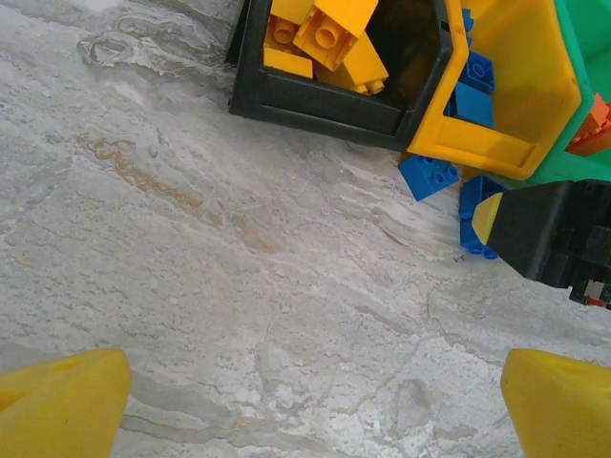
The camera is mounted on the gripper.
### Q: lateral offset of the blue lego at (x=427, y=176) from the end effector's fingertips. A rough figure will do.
Right by 3 in

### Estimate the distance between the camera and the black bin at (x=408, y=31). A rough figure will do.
Approximately 10 in

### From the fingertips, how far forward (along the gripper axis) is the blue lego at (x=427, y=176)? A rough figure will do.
Approximately 7 in

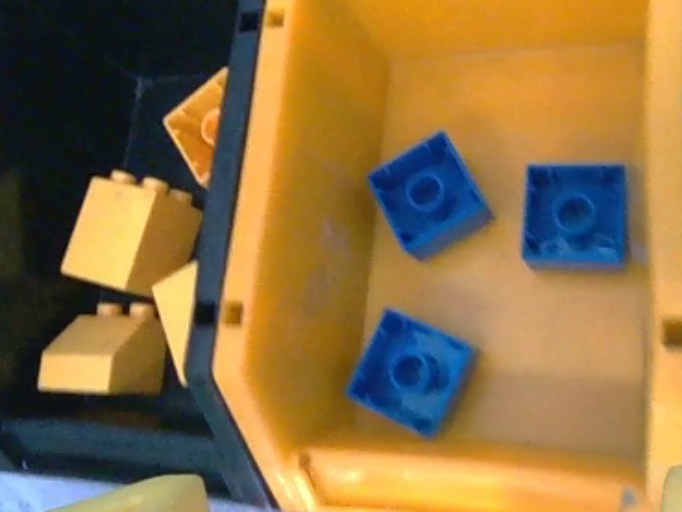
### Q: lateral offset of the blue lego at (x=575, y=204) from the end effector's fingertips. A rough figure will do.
Right by 2 in

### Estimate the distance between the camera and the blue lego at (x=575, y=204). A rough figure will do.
Approximately 9 in

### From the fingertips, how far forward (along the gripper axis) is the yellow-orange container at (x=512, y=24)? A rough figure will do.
Approximately 8 in

